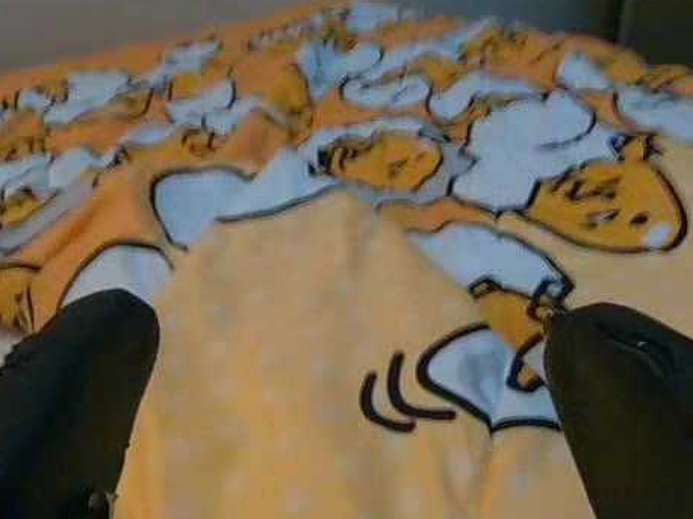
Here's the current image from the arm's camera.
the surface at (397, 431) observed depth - 26.5 cm
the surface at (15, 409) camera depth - 6.2 cm
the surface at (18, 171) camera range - 65.4 cm
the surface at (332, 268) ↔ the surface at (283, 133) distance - 32.9 cm
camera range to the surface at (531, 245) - 42.9 cm
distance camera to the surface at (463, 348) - 29.9 cm
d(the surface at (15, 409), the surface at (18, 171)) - 68.6 cm
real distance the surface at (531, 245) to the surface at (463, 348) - 15.7 cm
